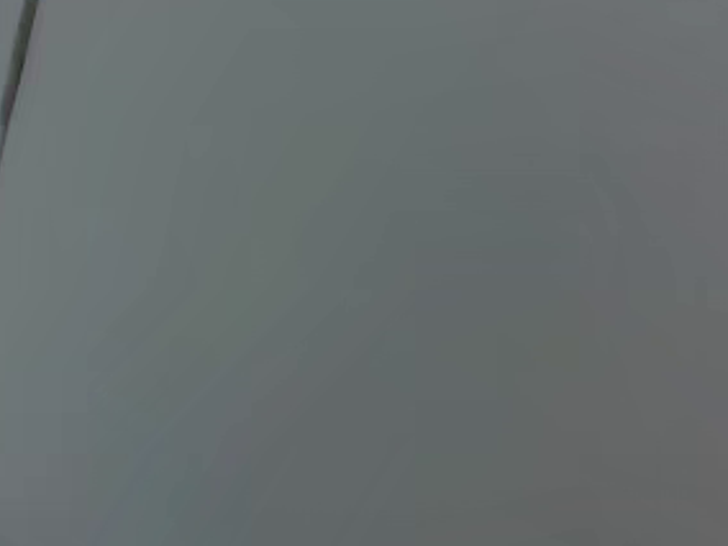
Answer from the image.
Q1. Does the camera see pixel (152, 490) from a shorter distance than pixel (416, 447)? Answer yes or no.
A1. no

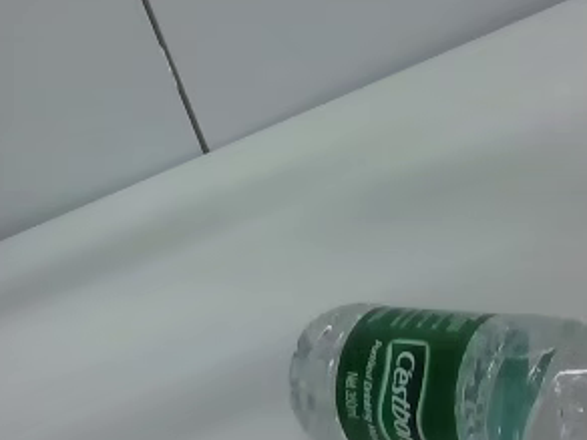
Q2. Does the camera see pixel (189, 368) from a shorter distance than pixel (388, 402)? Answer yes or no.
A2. no

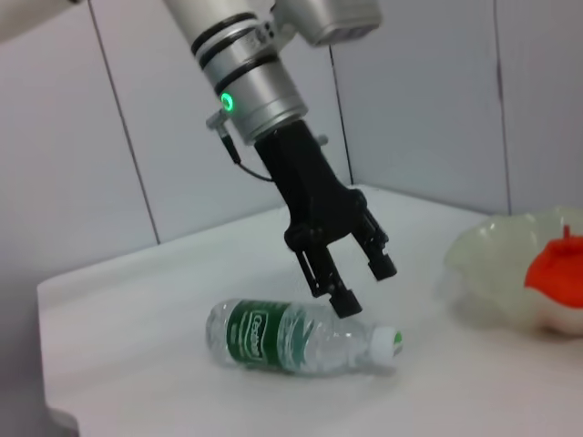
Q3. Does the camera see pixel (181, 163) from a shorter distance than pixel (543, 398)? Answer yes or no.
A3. no

